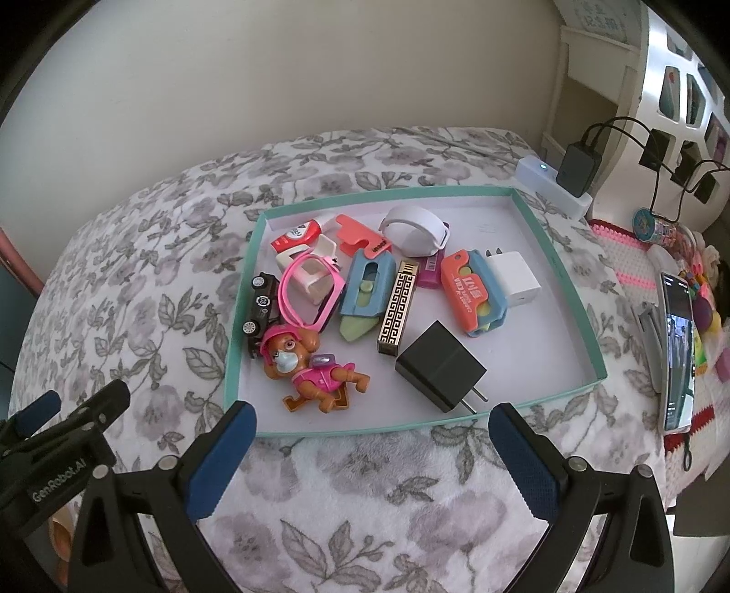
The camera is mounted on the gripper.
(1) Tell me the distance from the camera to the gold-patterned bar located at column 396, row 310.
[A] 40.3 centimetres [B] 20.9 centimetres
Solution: [B] 20.9 centimetres
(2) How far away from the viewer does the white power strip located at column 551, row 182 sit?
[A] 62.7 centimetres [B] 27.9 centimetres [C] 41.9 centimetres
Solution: [B] 27.9 centimetres
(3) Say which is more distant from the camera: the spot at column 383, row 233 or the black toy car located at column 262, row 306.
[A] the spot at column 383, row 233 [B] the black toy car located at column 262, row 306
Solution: [A] the spot at column 383, row 233
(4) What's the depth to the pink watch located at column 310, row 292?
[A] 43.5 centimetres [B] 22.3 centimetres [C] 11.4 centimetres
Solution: [B] 22.3 centimetres
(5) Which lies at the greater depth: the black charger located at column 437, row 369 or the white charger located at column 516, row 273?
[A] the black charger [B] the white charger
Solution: [B] the white charger
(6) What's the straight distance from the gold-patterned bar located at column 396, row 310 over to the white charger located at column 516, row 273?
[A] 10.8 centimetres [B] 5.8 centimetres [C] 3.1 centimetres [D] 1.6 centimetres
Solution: [A] 10.8 centimetres
